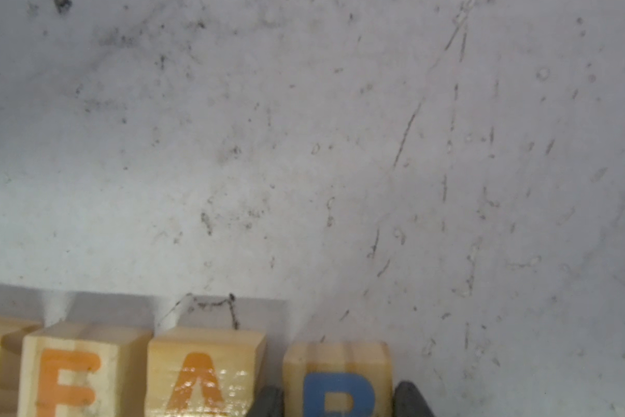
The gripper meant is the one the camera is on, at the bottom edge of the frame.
Prompt: fingertips to the block at pixel (200,397) under 0.06 m? Write 1 for yes and 0 for no.
Response: 1

